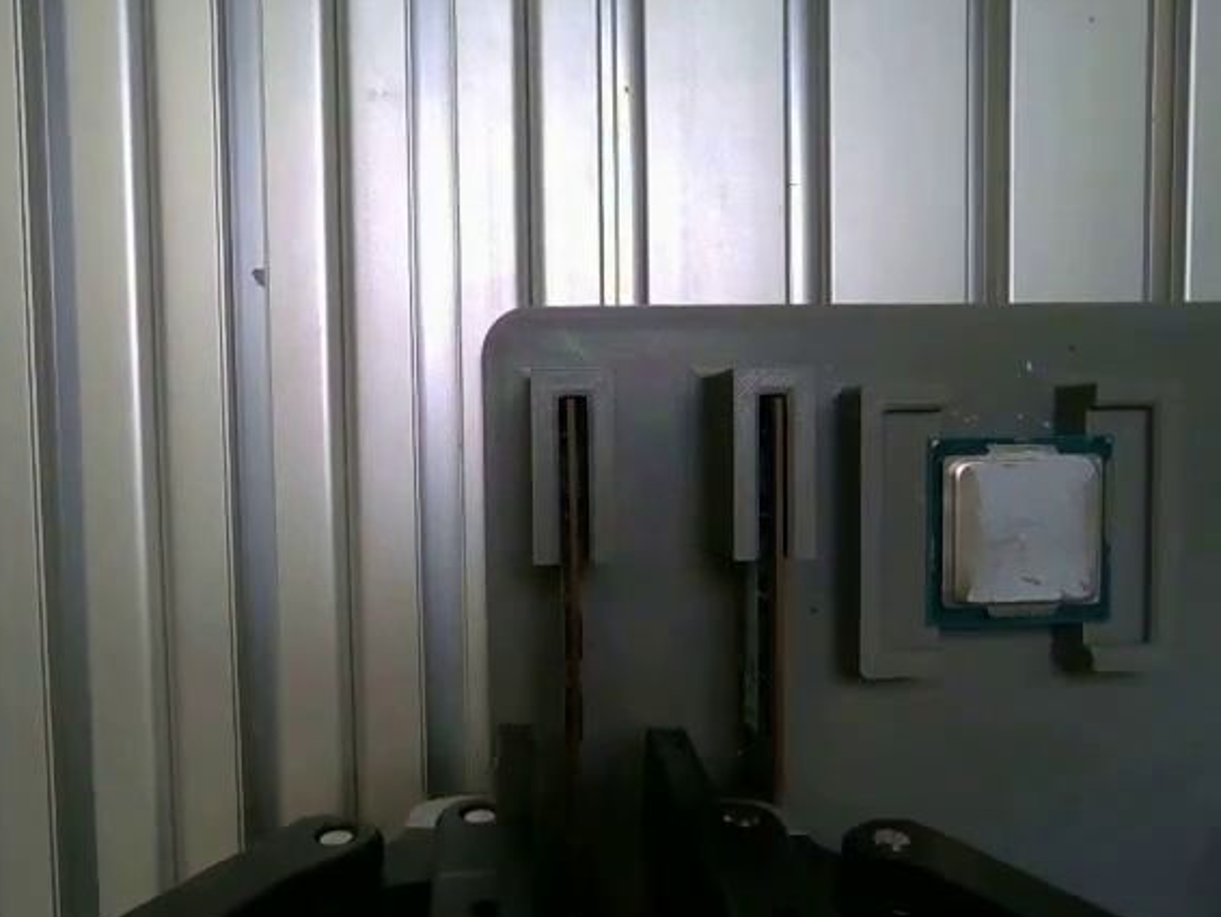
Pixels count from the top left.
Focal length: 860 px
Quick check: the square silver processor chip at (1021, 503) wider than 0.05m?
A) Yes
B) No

B) No

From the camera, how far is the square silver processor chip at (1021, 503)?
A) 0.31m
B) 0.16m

B) 0.16m

